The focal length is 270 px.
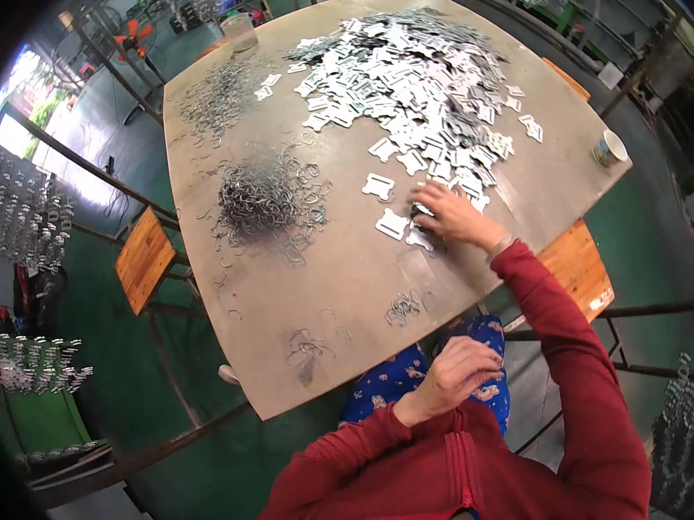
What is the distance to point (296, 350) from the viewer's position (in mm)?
442

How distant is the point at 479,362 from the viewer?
0.877 feet

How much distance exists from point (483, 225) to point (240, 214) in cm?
40.9

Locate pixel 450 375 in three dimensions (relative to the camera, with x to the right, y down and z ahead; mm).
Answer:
(118, 135, 274)

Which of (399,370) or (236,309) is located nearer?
(236,309)

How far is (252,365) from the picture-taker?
1.452 ft

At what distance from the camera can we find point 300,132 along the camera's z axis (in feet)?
1.769

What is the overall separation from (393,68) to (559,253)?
0.648 meters

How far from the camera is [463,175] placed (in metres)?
0.464

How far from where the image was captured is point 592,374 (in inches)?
6.74

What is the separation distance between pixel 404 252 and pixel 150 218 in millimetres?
868

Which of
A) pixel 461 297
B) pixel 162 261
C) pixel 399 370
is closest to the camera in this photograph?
pixel 461 297

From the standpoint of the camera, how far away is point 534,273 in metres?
0.286

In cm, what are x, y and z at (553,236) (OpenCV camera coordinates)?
(41.6, -5.0, 42.0)

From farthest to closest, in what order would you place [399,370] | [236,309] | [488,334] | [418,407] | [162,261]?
[162,261], [488,334], [399,370], [236,309], [418,407]

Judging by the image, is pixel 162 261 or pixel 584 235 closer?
pixel 584 235

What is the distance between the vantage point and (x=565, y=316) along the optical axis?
0.241 meters

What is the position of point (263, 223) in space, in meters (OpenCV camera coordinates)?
(-0.158, -0.068, 0.481)

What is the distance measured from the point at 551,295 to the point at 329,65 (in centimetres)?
70.8

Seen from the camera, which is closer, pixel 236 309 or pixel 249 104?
pixel 236 309

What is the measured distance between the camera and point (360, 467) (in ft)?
1.006

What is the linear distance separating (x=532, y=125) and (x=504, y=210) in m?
0.280

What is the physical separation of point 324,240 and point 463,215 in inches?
9.57
